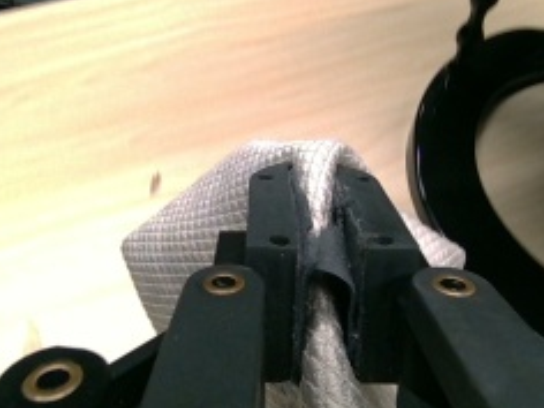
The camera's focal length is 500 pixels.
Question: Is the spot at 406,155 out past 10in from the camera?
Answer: Yes

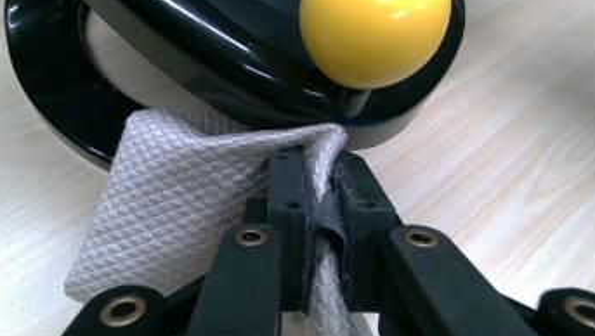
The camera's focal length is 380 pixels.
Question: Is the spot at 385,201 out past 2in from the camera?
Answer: Yes

